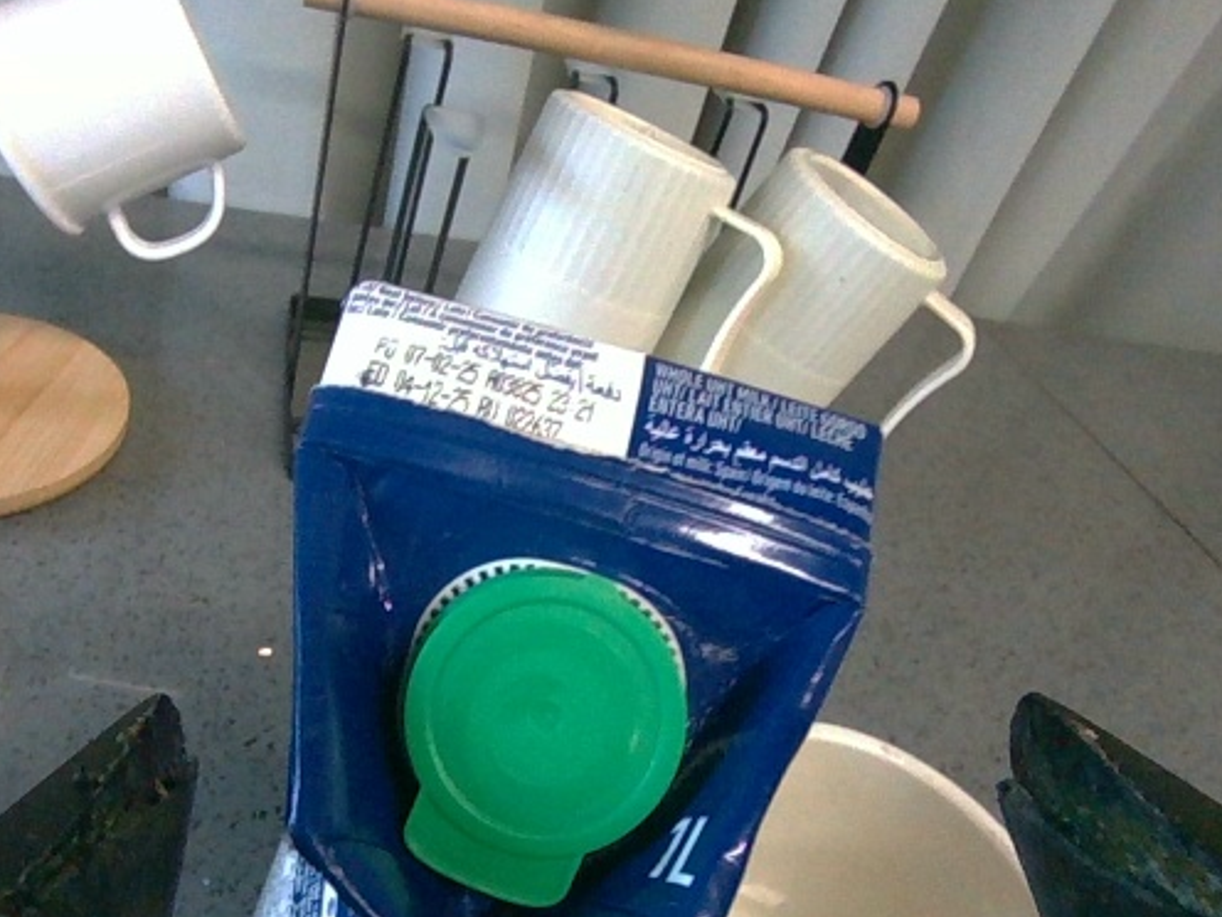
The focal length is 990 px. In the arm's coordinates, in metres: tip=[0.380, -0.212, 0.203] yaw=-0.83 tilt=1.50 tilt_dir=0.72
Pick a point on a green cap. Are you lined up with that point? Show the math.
Green cap: at (545, 691)
Going straight down, the gripper lands at: (572, 724)
Offset right in the picture ≈ -0.003 m
Offset up in the picture ≈ 0.003 m
Picture right, in the arm's axes = (cos(yaw), sin(yaw)) = (cos(-0.83), sin(-0.83)) = (0.675, -0.738)
Picture up, in the arm's axes = (-sin(yaw), cos(yaw)) = (0.738, 0.675)
Move = offset right × picture right + offset up × picture up = -0.003 × (0.675, -0.738) + 0.003 × (0.738, 0.675) = (0.000, 0.004) m
Target = tip + move = (0.380, -0.212) + (0.000, 0.004) = (0.380, -0.208) m
Distance to move = √(0.000² + 0.004²) = 0.004 m
Lined up (within 0.02 m)? 0.004 < 0.02, so yes
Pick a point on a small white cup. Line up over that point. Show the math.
Small white cup: at (609, 210)
Going straight down, the gripper lands at: (572, 724)
Offset right in the picture ≈ 0.039 m
Offset up in the picture ≈ 0.259 m
Picture right, in the arm's axes = (cos(yaw), sin(yaw)) = (cos(-0.83), sin(-0.83)) = (0.675, -0.738)
Picture up, in the arm's axes = (-sin(yaw), cos(yaw)) = (0.738, 0.675)
Move = offset right × picture right + offset up × picture up = 0.039 × (0.675, -0.738) + 0.259 × (0.738, 0.675) = (0.217, 0.146) m
Target = tip + move = (0.380, -0.212) + (0.217, 0.146) = (0.597, -0.066) m
Distance to move = √(0.217² + 0.146²) = 0.262 m
Already lined up (within 0.02 m)? 0.262 ≥ 0.02, so no
